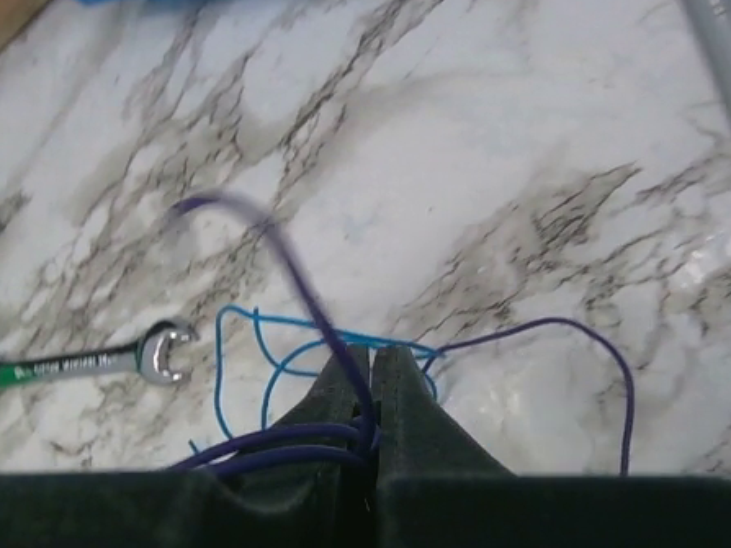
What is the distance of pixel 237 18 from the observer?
1.013ft

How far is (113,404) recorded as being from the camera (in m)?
0.301

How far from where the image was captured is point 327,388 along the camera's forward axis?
0.377 feet

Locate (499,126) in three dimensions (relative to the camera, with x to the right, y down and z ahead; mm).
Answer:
(50, -55, 237)

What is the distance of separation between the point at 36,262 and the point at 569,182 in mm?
273

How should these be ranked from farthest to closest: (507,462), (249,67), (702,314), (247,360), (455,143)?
(249,67)
(247,360)
(455,143)
(507,462)
(702,314)

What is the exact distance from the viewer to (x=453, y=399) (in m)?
0.227

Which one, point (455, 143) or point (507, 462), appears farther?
point (455, 143)

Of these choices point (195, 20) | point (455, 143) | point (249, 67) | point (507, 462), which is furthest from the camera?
point (195, 20)

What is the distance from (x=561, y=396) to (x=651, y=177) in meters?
0.079

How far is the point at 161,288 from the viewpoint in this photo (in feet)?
0.986

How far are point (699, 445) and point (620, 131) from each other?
106 millimetres

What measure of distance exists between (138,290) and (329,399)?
223mm

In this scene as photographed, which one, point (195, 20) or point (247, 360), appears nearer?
point (247, 360)

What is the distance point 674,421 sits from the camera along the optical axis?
193 millimetres

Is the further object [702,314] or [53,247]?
[53,247]

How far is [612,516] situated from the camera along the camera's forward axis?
3.1 cm

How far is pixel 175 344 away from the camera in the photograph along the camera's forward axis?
29.0 centimetres

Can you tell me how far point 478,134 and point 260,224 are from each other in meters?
0.101

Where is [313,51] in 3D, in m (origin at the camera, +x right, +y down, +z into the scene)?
(-0.023, -0.098, 0.284)

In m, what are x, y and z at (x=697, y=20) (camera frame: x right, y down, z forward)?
(0.111, -0.085, 0.208)

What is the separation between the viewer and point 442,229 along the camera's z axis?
0.790 feet

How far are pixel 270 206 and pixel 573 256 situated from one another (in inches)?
5.14
